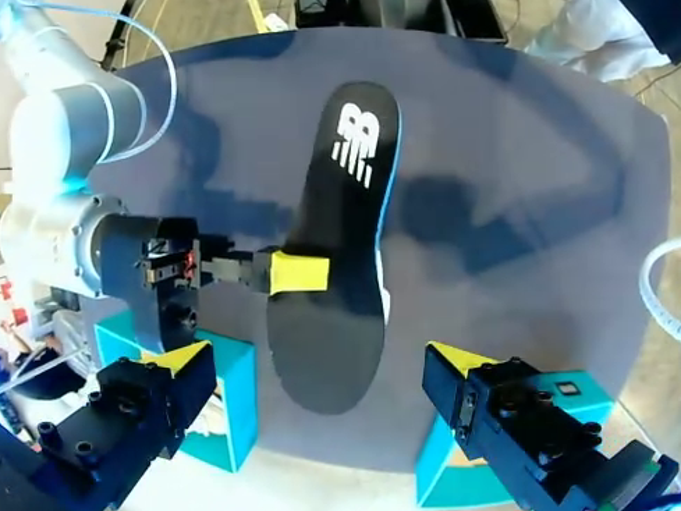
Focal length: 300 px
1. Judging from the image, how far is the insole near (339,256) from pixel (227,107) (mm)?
approximately 470 mm
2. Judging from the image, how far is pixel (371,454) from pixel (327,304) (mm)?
approximately 598 mm
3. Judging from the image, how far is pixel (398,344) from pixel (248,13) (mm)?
approximately 1706 mm
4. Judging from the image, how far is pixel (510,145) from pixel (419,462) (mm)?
approximately 705 mm
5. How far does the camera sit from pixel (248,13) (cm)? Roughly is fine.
approximately 114 cm
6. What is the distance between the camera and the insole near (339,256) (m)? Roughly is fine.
approximately 0.20 m
